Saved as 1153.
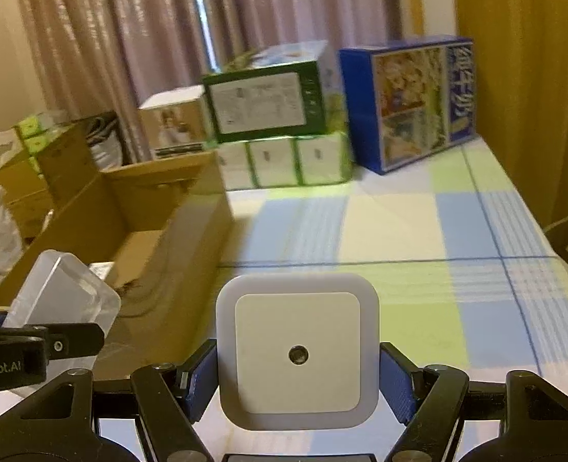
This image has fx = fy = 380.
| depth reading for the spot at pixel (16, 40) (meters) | 1.561 |
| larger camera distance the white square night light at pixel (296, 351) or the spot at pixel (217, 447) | spot at pixel (217, 447) |
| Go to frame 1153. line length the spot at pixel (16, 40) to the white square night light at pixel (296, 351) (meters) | 2.360 |
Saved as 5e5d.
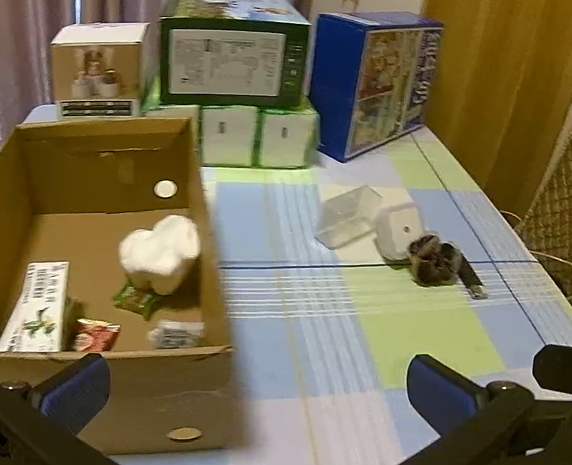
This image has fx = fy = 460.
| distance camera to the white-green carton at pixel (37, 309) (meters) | 0.340 |
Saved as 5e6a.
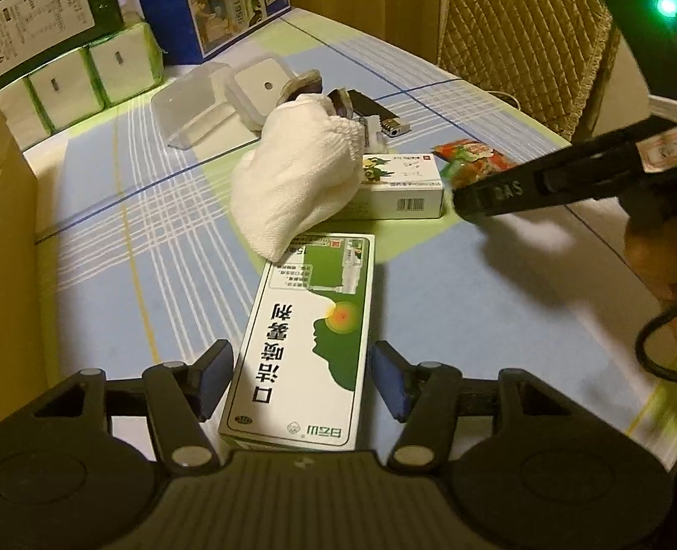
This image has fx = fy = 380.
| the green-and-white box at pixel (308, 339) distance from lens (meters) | 0.166 |
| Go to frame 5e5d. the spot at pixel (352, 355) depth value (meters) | 0.433 |
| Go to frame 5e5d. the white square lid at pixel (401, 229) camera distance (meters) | 0.543 |
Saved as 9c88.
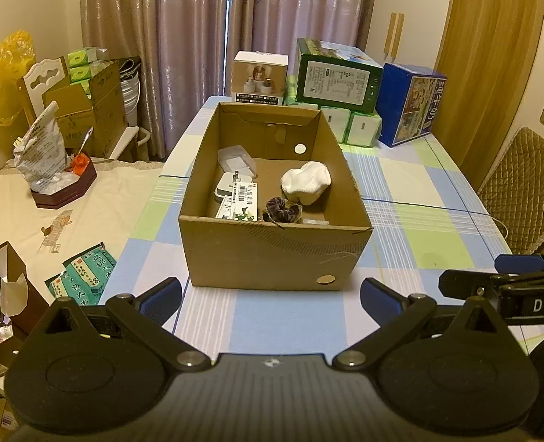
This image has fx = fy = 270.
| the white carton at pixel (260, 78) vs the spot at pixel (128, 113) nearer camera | white carton at pixel (260, 78) |
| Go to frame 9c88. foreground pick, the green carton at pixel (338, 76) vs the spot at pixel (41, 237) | green carton at pixel (338, 76) |
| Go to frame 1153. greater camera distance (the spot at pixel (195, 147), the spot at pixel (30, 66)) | spot at pixel (30, 66) |
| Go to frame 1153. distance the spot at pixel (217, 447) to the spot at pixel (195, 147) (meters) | 0.566 |
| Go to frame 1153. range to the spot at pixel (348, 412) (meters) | 0.123 |
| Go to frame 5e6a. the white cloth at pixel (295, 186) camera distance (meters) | 0.181 |
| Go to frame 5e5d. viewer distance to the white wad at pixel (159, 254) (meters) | 0.418 |
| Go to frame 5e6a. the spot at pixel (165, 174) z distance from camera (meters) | 0.299 |
